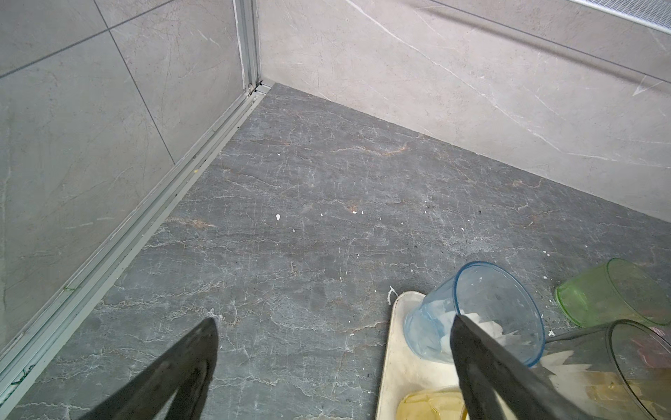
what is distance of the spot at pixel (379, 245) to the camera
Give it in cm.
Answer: I'd estimate 38 centimeters.
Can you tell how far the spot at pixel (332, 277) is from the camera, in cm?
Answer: It's about 34 centimeters away.
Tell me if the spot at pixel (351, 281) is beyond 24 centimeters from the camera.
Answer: Yes
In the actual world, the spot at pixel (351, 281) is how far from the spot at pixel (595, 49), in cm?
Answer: Approximately 55 centimeters.
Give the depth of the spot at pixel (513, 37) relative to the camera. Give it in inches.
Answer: The spot at pixel (513, 37) sits about 16 inches away.
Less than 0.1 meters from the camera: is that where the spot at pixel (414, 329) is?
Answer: No
